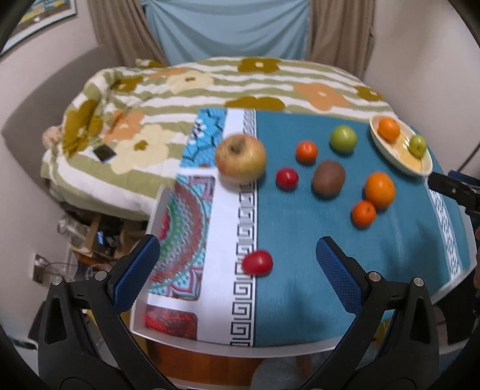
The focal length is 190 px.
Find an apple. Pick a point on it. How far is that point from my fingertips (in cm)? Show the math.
Where the fingertips would meet: at (238, 232), depth ≈ 13.1 cm
Apple: at (240, 156), depth ≈ 23.3 cm
Forward = object depth − fingertip depth = 23.3 − 13.1 = 10.2 cm
Right of the fingertips ≈ 0.3 cm
Down from the fingertips ≈ -7.0 cm
Straight-line distance = √(forward² + right² + down²) = √(10.2² + 0.3² + (-7.0)²) = 12.4 cm
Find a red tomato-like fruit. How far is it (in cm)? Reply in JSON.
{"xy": [257, 263], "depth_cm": 18.6}
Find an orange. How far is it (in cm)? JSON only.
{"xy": [379, 184], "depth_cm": 21.5}
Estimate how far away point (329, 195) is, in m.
0.240
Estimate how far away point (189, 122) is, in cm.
68.8
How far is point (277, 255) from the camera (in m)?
0.212
